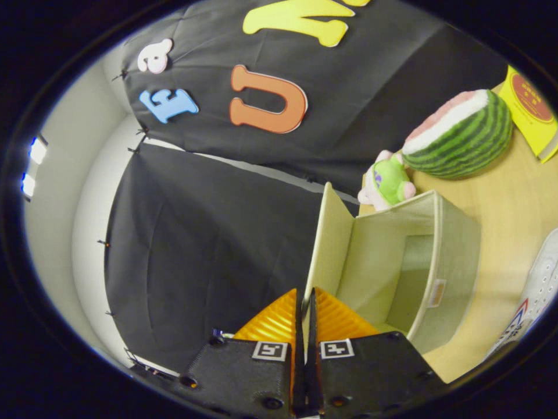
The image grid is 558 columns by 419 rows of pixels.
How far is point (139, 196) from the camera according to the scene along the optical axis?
94.4 cm

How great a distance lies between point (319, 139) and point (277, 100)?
0.247 metres

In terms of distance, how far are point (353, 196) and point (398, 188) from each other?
637 mm

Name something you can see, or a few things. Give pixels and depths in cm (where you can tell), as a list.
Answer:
- small toy (388, 180): 40.2 cm
- table (510, 198)
- yellow packet (530, 114)
- plush watermelon (460, 136)
- box (449, 256): 15.3 cm

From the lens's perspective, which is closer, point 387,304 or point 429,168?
point 429,168

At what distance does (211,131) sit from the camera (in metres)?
0.866

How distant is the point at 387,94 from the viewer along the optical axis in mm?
387

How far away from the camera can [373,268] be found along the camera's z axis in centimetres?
33.3

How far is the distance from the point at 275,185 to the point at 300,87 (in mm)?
572

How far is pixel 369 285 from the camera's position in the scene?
325 mm

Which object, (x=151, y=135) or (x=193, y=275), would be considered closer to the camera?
(x=193, y=275)

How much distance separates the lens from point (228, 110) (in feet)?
2.285

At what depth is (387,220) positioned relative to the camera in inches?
12.59

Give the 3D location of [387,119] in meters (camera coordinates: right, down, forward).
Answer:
(0.335, -0.340, 0.476)

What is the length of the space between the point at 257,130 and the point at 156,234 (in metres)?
0.814

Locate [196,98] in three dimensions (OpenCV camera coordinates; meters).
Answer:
(-0.388, -0.568, 0.653)

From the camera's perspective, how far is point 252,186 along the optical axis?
3.202ft
